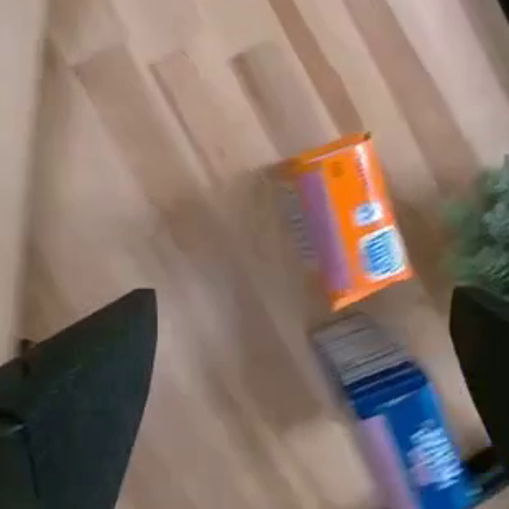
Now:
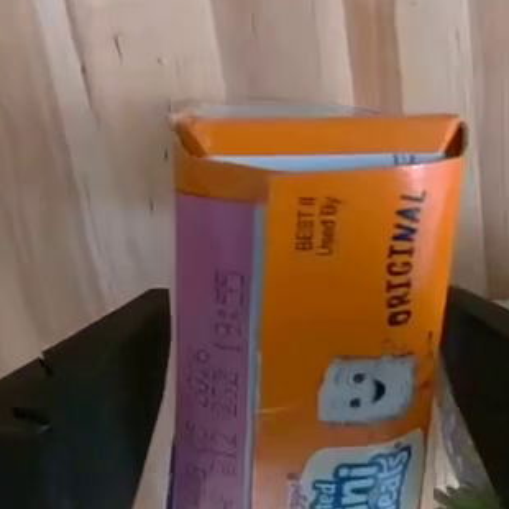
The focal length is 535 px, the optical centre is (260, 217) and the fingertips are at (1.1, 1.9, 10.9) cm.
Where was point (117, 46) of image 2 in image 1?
[222, 153]
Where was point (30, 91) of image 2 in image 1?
[185, 189]
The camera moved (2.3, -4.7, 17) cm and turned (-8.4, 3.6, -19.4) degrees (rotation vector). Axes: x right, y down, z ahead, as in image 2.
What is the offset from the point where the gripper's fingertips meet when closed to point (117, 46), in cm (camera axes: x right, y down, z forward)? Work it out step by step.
In image 1: (222, 153)
Lens distortion: small
Corrected for the turn = (222, 153) rotated by (8.4, -3.6, 19.4) degrees = (225, 57)
Parallax in x = 225 - 117 = 108 px
Pixels from centre = 225 - 260 = -35 px
Depth = (focal length × move right - pixels from centre × move ahead) / parallax = (535 × 2.3 - (-35) × 17) / 108 = (1230.5 - (-595)) / 108 = 1825.5 / 108 = 16.9 cm
Right of the camera = (x - centre x) × depth / focal length = (117 - 260) × 16.9 / 535 = -4.5 cm
Down from the camera = (y - centre y) × depth / focal length = (46 - 217) × 16.9 / 535 = -5.4 cm
Offset = (right, down, depth) - fingertips = (-4.5, -5.4, 16.9) - (1.1, 1.9, 10.9) = (-5.6, -7.3, 6.0) cm
Between the fingers? no
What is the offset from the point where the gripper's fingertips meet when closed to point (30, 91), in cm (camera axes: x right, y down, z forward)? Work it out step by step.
In image 1: (185, 189)
Lens distortion: small
Corrected for the turn = (185, 189) rotated by (8.4, -3.6, 19.4) degrees = (176, 80)
Parallax in x = 176 - 30 = 146 px
Pixels from centre = 176 - 260 = -84 px
Depth = (focal length × move right - pixels from centre × move ahead) / parallax = (535 × 2.3 - (-84) × 17) / 146 = (1230.5 - (-1428)) / 146 = 2658.5 / 146 = 18.2 cm
Right of the camera = (x - centre x) × depth / focal length = (30 - 260) × 18.2 / 535 = -7.8 cm
Down from the camera = (y - centre y) × depth / focal length = (91 - 217) × 18.2 / 535 = -4.3 cm
Offset = (right, down, depth) - fingertips = (-7.8, -4.3, 18.2) - (1.1, 1.9, 10.9) = (-8.9, -6.2, 7.3) cm
Between the fingers? no
